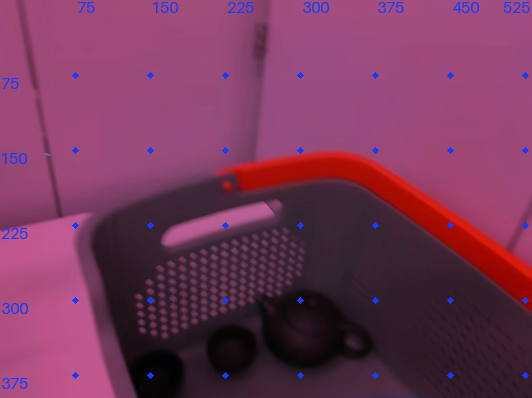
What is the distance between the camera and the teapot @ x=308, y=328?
46.2 cm
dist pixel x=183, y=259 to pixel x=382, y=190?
17.6 cm
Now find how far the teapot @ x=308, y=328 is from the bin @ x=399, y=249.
11.4 cm
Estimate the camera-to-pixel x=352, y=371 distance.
47.3 cm
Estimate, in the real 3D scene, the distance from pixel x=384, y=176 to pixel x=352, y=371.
19.0 cm
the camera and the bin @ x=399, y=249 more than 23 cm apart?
Yes
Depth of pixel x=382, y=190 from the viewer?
41.9 cm
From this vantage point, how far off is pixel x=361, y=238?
44.8 cm
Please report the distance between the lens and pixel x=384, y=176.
41.4 cm
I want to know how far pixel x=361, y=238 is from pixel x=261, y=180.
10.6 cm
